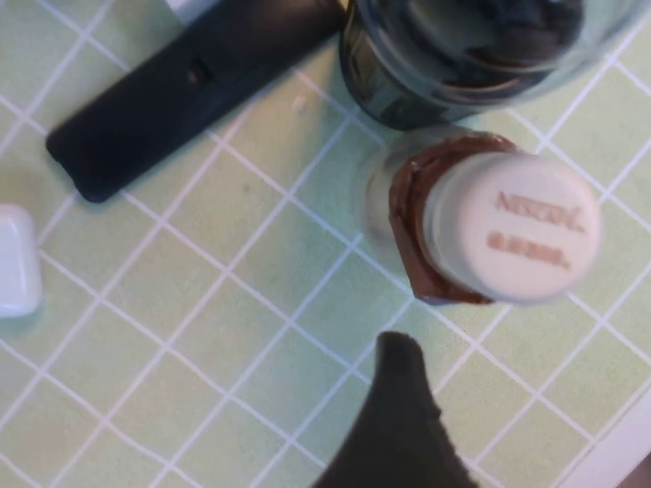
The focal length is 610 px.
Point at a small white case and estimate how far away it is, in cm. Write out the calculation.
Pixel: (16, 260)
Endpoints: (21, 207), (21, 316)
Span in the image = 316 - 207 = 109 px
True span ~ 5.0 cm
Distance = focal length * true span / span in the image = 610 * 5.0 / 109 = 28.0 cm
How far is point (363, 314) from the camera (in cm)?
30.0
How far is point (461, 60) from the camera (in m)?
0.142
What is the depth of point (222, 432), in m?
0.307
